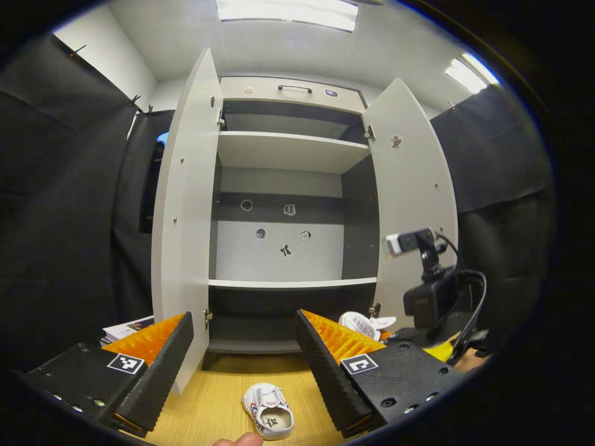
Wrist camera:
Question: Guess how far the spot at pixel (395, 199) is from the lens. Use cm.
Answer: 48.6 cm.

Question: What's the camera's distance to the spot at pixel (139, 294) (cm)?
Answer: 71.8 cm.

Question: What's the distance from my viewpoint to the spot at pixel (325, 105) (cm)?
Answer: 59.1 cm.

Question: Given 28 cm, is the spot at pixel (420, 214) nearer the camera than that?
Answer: Nope.

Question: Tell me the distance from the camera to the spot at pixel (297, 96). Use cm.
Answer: 57.3 cm.

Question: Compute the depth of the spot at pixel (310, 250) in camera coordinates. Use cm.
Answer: 78.6 cm.

